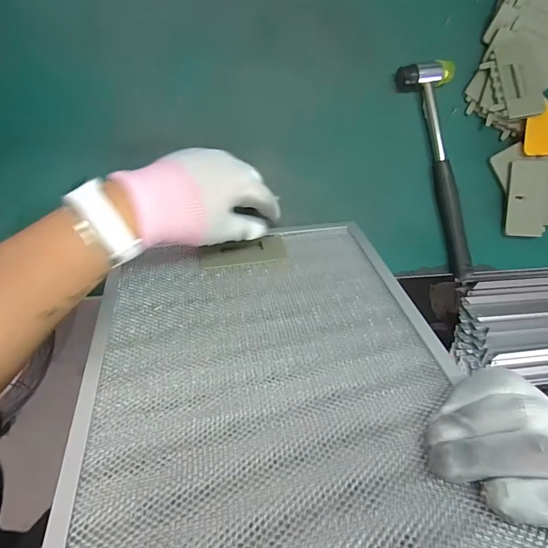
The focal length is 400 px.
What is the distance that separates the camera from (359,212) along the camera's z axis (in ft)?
1.553

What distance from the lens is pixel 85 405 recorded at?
25.9 centimetres

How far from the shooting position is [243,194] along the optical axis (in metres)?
0.333

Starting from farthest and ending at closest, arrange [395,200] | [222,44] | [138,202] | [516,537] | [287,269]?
[395,200] > [222,44] > [287,269] > [138,202] > [516,537]

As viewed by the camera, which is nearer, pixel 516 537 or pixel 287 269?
pixel 516 537

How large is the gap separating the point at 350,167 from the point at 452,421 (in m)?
0.322

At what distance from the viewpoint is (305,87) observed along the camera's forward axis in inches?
17.59

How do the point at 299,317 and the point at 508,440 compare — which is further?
the point at 299,317

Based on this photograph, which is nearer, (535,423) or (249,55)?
(535,423)

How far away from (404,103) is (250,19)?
7.64 inches

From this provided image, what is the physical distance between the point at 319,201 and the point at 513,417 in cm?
31.8

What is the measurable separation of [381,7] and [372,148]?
0.512 ft

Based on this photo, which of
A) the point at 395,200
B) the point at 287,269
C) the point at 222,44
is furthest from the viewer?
the point at 395,200

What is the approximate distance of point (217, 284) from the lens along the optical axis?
361mm

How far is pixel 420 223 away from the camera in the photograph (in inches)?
18.27

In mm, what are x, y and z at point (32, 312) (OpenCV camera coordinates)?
(-168, 27, 275)

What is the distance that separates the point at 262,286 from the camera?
356mm

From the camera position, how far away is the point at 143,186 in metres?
0.301

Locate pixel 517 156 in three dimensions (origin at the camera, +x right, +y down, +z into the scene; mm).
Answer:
(280, -135, 454)

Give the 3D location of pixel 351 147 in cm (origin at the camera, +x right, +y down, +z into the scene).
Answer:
(9.1, -14.8, 46.2)

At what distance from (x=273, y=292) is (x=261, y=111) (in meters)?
0.227

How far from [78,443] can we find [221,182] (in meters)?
0.210

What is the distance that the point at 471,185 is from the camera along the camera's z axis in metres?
0.463
